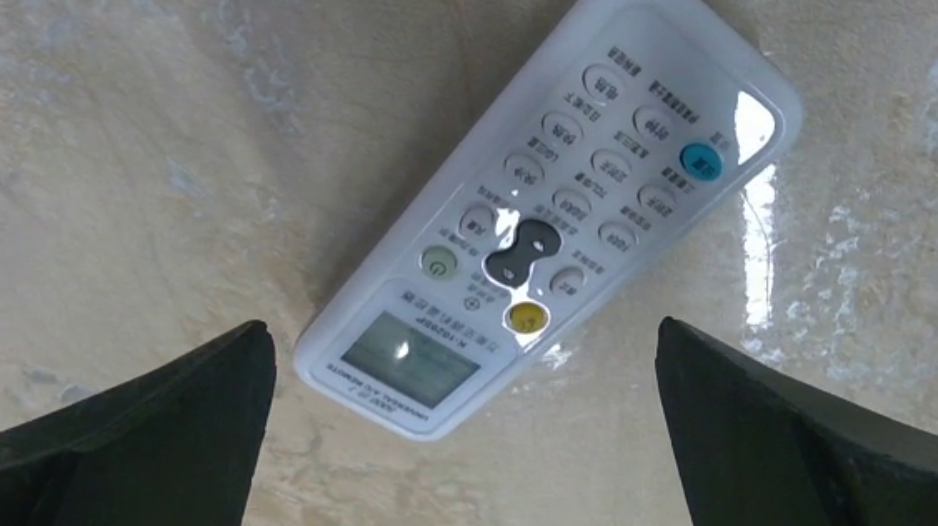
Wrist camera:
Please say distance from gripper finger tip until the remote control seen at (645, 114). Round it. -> 0.06 meters.
